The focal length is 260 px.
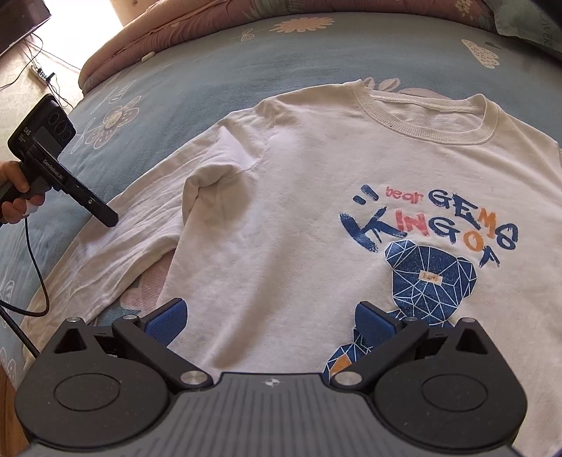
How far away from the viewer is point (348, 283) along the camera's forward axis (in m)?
0.17

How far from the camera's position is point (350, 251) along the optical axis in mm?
180

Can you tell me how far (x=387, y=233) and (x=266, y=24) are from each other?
0.66 m

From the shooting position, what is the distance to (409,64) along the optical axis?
0.27 m

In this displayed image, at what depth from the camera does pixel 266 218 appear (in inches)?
8.27

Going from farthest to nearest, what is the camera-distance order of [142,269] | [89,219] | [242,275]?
[89,219] → [142,269] → [242,275]

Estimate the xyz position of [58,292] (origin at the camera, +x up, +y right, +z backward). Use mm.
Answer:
(-66, -274, -250)

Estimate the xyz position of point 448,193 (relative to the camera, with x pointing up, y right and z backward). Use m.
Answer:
(0.039, 0.143, -0.175)

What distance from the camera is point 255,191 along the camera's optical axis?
0.743 feet

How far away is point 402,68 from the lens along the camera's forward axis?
272mm

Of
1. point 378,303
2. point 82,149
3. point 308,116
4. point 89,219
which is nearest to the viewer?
point 378,303

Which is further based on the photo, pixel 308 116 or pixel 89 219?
pixel 89 219

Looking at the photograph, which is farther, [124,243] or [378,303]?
[124,243]

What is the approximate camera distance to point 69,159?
45.3cm

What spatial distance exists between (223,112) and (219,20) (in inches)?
22.60

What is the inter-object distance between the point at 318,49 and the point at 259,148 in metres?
0.27

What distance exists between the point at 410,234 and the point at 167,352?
0.17 m

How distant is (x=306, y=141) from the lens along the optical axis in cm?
24.2

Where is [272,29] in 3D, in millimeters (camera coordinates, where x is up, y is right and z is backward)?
(505, 3, -473)

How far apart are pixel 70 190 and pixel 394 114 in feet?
1.12

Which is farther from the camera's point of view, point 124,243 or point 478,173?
point 124,243

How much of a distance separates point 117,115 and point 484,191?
2.138ft

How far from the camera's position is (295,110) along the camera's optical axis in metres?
0.27
